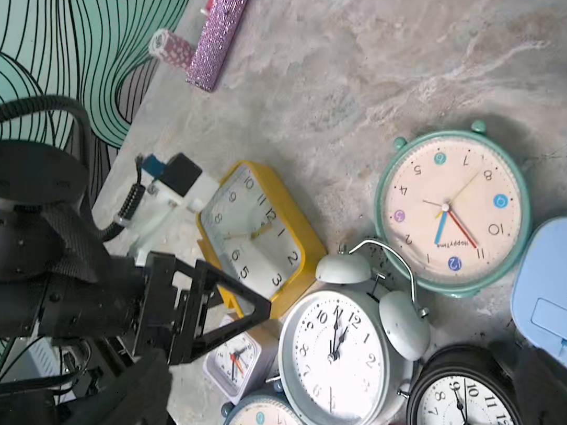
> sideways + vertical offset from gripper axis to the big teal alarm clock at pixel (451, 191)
It's 9.2 centimetres right and 5.7 centimetres down.
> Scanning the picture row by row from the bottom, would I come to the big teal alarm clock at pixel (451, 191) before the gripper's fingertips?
No.
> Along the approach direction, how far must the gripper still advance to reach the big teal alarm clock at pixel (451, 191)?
Still 19.1 centimetres.
